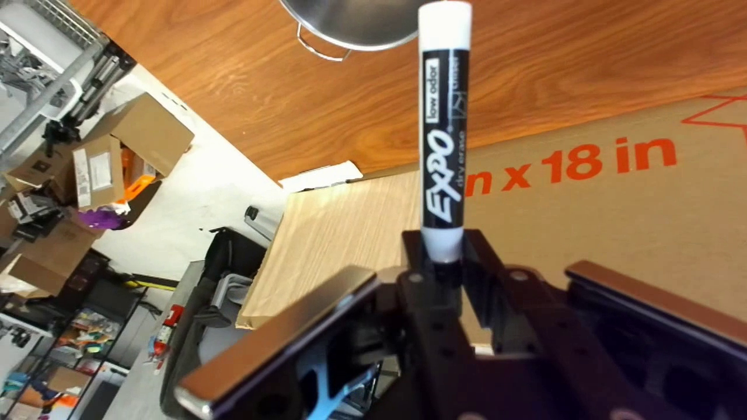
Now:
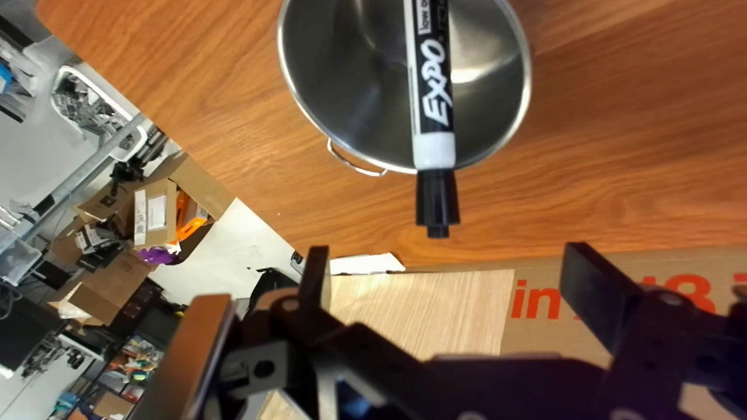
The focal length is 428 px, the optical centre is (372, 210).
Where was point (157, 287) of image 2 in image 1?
[103, 258]
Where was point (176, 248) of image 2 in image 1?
[125, 208]
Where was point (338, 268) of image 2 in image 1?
[301, 183]
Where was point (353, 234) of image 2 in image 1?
[315, 145]
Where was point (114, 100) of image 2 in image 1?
[41, 48]
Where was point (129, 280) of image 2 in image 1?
[74, 249]
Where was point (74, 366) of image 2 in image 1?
[20, 345]
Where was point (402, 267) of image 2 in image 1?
[360, 174]
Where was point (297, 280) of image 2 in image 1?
[253, 236]
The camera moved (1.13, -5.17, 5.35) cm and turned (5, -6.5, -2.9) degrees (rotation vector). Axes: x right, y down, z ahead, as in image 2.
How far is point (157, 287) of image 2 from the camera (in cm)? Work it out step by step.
Match in image 1: (103, 258)
Lens distortion: small
Corrected for the turn = (103, 258) rotated by (-5, 6.5, 2.9) degrees = (161, 280)
Parallax in y = 280 − 287 = -7 px, too small to triangulate
Depth by eye ≈ 398.5 cm
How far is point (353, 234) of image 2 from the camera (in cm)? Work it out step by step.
Match in image 1: (315, 145)
Lens distortion: small
Corrected for the turn = (315, 145) rotated by (-5, 6.5, 2.9) degrees = (367, 182)
Parallax in y = 182 − 234 = -52 px
Pixels from centre = 182 − 210 = -28 px
Depth = (focal length × move down − pixels from centre × move ahead) ÷ parallax = (428 × (-5.17) − (-28) × 5.35) ÷ (-52) = (-2212.76 − (-149.8)) ÷ (-52) = -2062.96 ÷ (-52) = 39.7 cm
